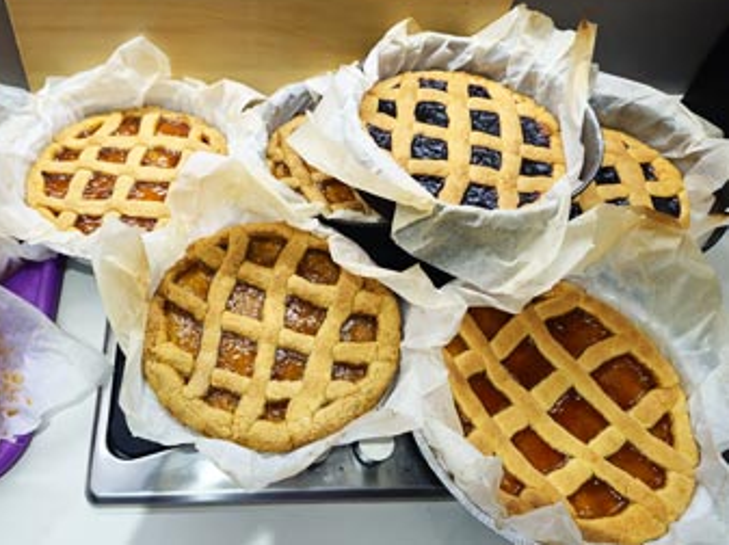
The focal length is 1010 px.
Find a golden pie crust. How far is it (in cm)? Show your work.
Location: (269, 338)
Endpoints: (148, 327), (399, 351)
Apparent size = sqrt((399 - 148)^2 + (351 - 327)^2) = 252 px
Real size: about 24.5 cm
Distance from the camera = focal length * real size / apparent size = 1010 * 24.5 / 252 = 98.2 cm
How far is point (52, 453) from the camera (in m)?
0.991
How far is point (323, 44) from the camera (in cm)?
115.8
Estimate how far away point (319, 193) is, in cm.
101.9
